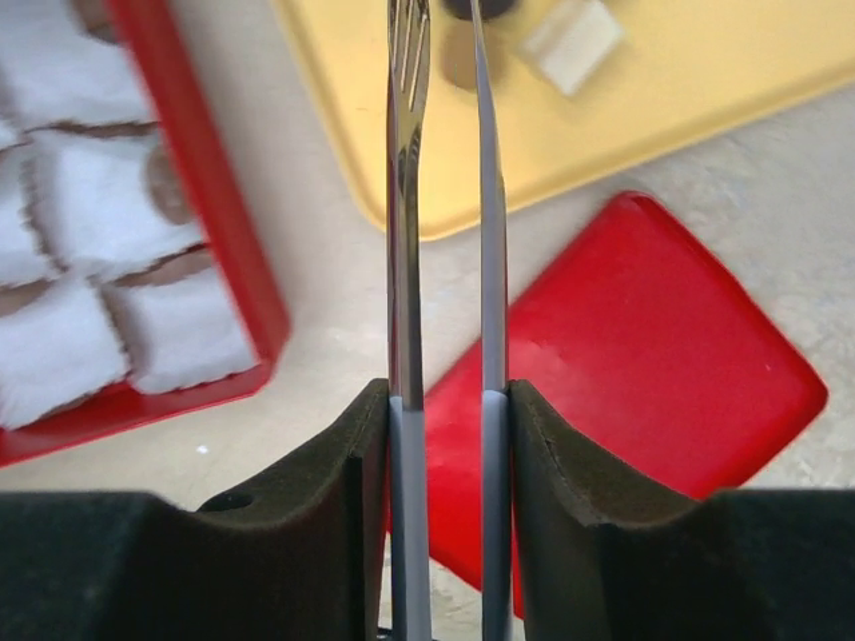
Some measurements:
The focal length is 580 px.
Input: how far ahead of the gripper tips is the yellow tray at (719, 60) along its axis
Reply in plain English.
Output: The fingertips would draw level with the yellow tray after a forward move of 205 mm.
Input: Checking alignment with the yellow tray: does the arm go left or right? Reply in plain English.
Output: In this image, the yellow tray sits on the gripper's right.
